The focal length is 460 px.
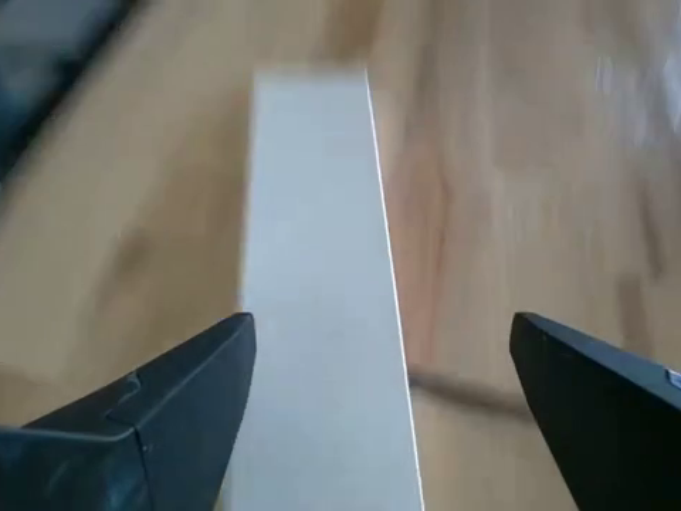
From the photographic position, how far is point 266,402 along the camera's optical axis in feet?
0.427

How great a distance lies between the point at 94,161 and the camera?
7.26 inches

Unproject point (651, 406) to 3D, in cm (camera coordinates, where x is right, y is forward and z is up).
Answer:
(4.4, 6.4, -2.2)

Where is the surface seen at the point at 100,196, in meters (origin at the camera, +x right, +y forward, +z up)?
(-0.092, 0.175, 0.022)

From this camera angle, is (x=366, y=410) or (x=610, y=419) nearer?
(x=610, y=419)

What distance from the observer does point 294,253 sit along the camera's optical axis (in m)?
0.155

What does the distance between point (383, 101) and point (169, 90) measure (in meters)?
0.097

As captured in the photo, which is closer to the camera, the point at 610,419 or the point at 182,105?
the point at 610,419

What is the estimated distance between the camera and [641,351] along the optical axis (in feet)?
0.483

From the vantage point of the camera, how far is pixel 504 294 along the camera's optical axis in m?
0.157

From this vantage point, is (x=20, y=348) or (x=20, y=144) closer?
(x=20, y=348)

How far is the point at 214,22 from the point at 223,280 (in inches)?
6.10

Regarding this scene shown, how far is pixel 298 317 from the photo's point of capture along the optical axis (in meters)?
0.144

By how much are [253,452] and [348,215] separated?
8.3 cm

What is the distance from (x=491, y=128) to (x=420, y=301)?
0.094 meters

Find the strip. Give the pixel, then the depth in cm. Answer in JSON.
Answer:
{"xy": [317, 213], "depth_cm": 16.4}

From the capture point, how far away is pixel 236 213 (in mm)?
172

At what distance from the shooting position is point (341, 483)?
4.74 inches
